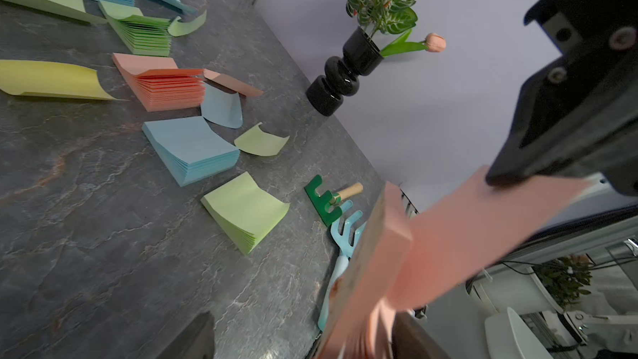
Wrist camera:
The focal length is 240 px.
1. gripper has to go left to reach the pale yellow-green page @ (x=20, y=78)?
yes
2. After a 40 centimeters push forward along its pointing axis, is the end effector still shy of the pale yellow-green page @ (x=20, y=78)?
no
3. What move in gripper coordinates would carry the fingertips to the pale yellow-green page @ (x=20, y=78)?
23.8 centimeters left, 7.4 centimeters up and 16.2 centimeters forward
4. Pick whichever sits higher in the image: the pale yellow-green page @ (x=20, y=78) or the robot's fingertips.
the pale yellow-green page @ (x=20, y=78)
